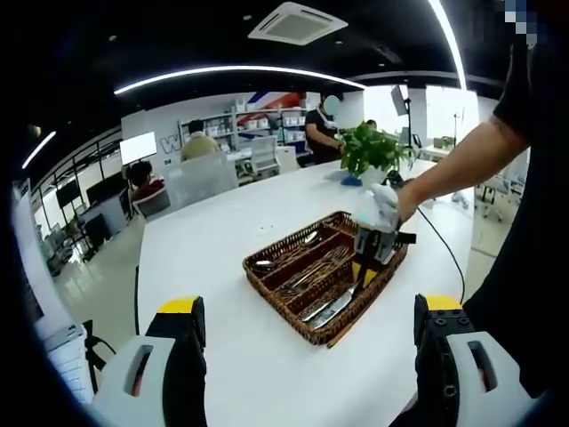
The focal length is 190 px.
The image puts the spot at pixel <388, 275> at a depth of 371 millimetres.
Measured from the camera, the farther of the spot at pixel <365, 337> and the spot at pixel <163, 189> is the spot at pixel <163, 189>.
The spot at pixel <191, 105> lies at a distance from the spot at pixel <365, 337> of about 5277 millimetres.
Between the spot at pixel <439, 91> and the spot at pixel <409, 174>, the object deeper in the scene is the spot at pixel <439, 91>.
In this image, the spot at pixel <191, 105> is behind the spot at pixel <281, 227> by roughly 2815 millimetres.
